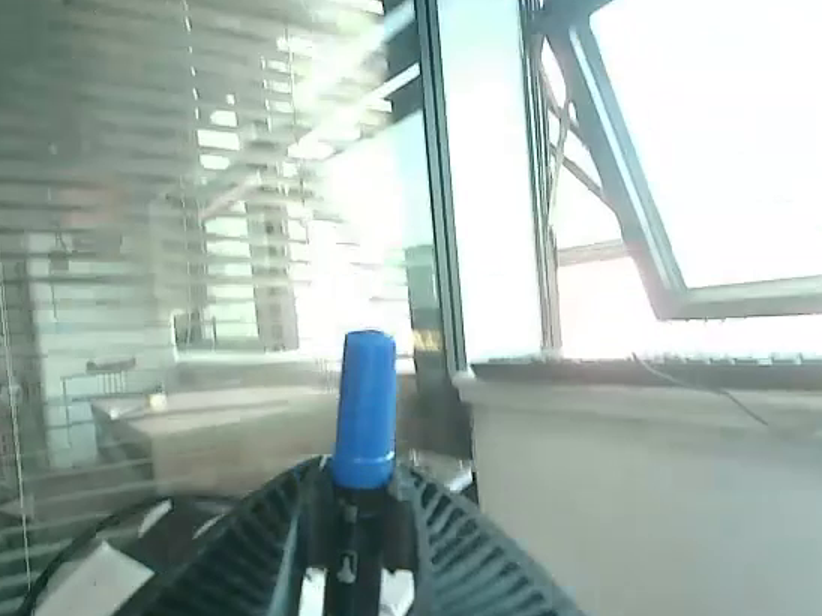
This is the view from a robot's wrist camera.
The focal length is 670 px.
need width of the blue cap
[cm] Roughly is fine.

about 1 cm

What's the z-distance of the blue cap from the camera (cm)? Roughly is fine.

about 12 cm

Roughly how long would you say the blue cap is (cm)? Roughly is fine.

about 3 cm

